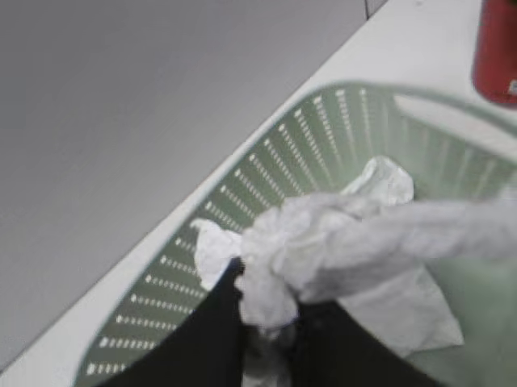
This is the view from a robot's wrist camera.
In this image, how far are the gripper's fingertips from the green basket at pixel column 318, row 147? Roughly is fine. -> Roughly 13 cm
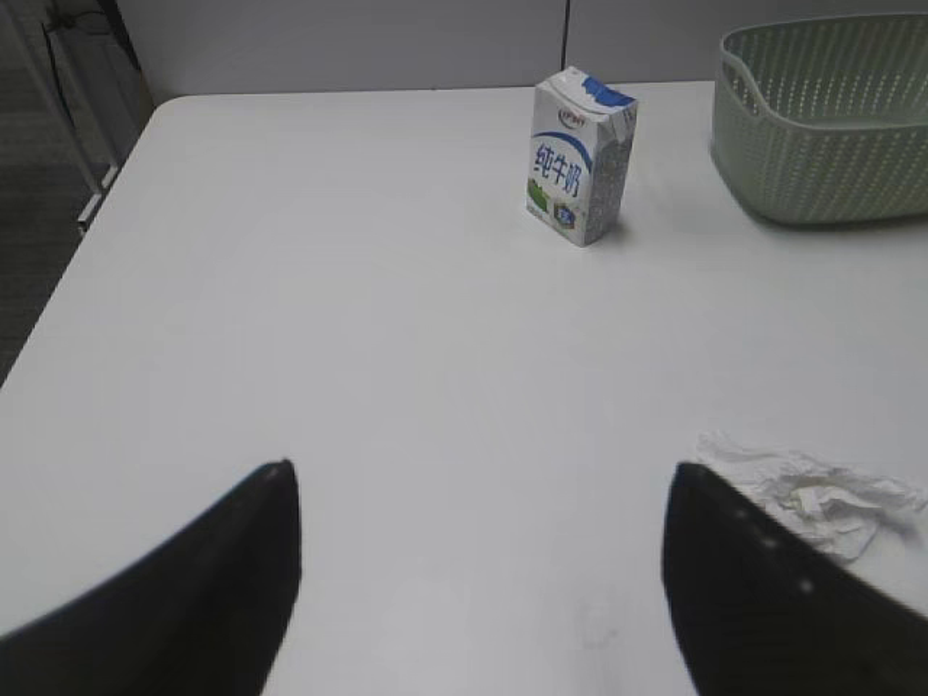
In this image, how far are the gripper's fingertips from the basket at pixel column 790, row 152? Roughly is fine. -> Roughly 44 cm
